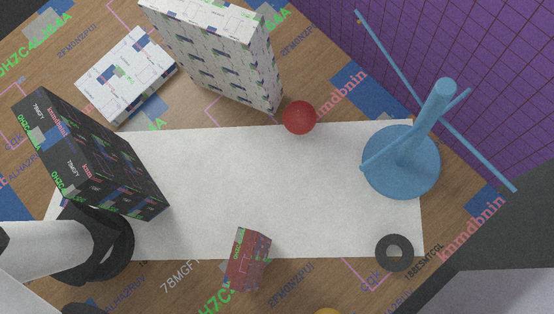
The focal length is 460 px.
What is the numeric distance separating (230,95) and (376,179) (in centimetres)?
34.6

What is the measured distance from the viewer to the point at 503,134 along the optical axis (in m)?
1.035

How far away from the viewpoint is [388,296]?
2.843 ft

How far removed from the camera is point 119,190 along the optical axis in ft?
2.441

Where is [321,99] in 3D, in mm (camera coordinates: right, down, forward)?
(93, -120, 977)

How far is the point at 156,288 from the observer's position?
0.919 m

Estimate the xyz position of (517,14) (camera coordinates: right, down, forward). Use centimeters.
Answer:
(38.0, -22.4, 73.3)

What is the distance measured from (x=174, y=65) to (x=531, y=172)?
55.74 inches

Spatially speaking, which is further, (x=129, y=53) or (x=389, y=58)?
(x=129, y=53)

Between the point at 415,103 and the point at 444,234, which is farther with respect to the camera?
the point at 415,103

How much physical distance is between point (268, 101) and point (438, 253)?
43.3 centimetres

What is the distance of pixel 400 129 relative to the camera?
3.038 feet

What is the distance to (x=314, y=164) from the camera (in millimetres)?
943

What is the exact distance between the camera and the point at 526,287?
3.291ft

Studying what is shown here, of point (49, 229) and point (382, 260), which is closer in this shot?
point (49, 229)

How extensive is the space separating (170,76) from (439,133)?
75.8cm

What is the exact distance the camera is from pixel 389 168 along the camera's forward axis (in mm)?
910
